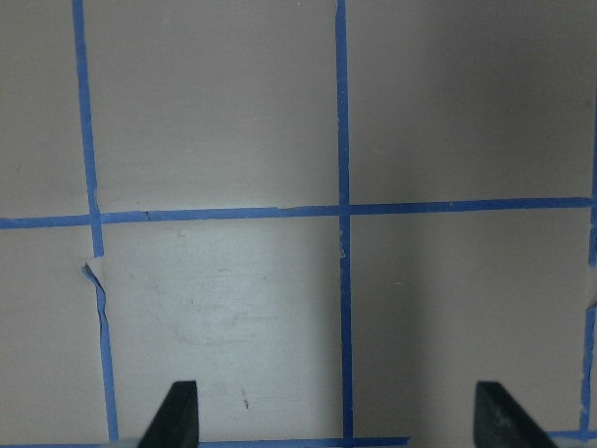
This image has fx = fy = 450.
> is point (347, 151) further away than 9 in from cam
Return a boolean.
True
> Point (347, 151) to point (95, 279), how far, in inches? Roughly is fine.
11
> What's the camera's distance to point (368, 306), in inches? Roughly is fine.
18
> Camera-to-point (95, 279) range, in inches? Roughly is fine.
18
